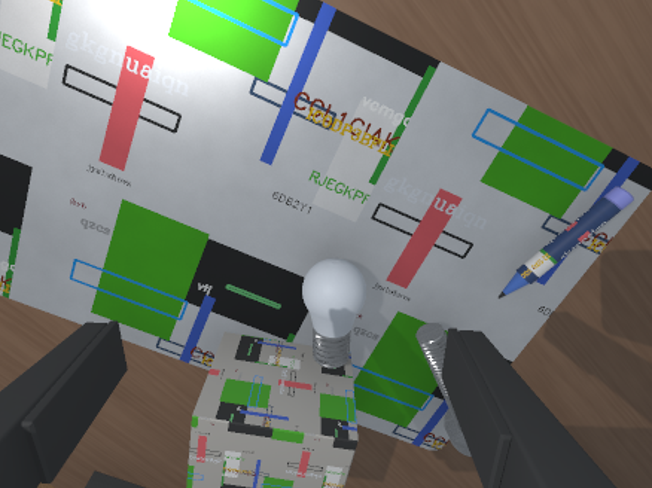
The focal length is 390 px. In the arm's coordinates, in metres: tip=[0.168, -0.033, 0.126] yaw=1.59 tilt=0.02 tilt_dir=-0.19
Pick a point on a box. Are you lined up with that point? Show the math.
Box: pixel (271, 424)
Going straight down, the gripper lands at: (309, 181)
Gap right in the picture ≈ -0.018 m
Gap up in the picture ≈ -0.126 m
Picture right, in the arm's axes = (cos(yaw), sin(yaw)) = (cos(1.59), sin(1.59)) = (-0.019, 1.000)
Picture up, in the arm's axes = (-sin(yaw), cos(yaw)) = (-1.000, -0.019)
Move = gap right * picture right + gap up * picture up = -0.018 * (-0.019, 1.000) + (-0.126) * (-1.000, -0.019) = (0.126, -0.016) m
Target = tip + move = (0.168, -0.033) + (0.126, -0.016) = (0.294, -0.049) m
Distance to move = sqrt(0.126^2 + (-0.016)^2) = 0.127 m
Lined up (within 0.02 m)? 0.127 >= 0.02, so no
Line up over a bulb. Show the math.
Bulb: pixel (332, 308)
Going straight down, the gripper lands at: (309, 181)
Gap right in the picture ≈ 0.016 m
Gap up in the picture ≈ -0.067 m
Picture right, in the arm's axes = (cos(yaw), sin(yaw)) = (cos(1.59), sin(1.59)) = (-0.019, 1.000)
Picture up, in the arm's axes = (-sin(yaw), cos(yaw)) = (-1.000, -0.019)
Move = gap right * picture right + gap up * picture up = 0.016 * (-0.019, 1.000) + (-0.067) * (-1.000, -0.019) = (0.067, 0.017) m
Target = tip + move = (0.168, -0.033) + (0.067, 0.017) = (0.235, -0.016) m
Distance to move = sqrt(0.067^2 + 0.017^2) = 0.069 m
Lined up before moving (within 0.02 m)? 0.069 >= 0.02, so no
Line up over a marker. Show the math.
Marker: pixel (569, 238)
Going straight down, the gripper lands at: (309, 181)
Gap right in the picture ≈ 0.164 m
Gap up in the picture ≈ -0.031 m
Picture right, in the arm's axes = (cos(yaw), sin(yaw)) = (cos(1.59), sin(1.59)) = (-0.019, 1.000)
Picture up, in the arm's axes = (-sin(yaw), cos(yaw)) = (-1.000, -0.019)
Move = gap right * picture right + gap up * picture up = 0.164 * (-0.019, 1.000) + (-0.031) * (-1.000, -0.019) = (0.028, 0.165) m
Target = tip + move = (0.168, -0.033) + (0.028, 0.165) = (0.196, 0.132) m
Distance to move = sqrt(0.028^2 + 0.165^2) = 0.167 m
Lined up before moving (within 0.02 m)? 0.167 >= 0.02, so no
